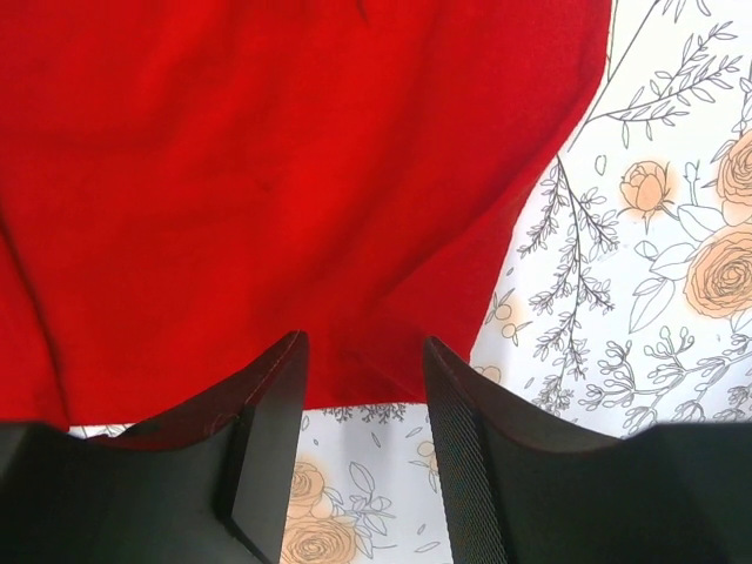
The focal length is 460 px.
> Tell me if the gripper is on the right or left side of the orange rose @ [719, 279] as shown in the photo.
left
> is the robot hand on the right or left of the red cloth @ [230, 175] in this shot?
right
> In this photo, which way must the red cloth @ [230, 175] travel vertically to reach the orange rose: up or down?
down
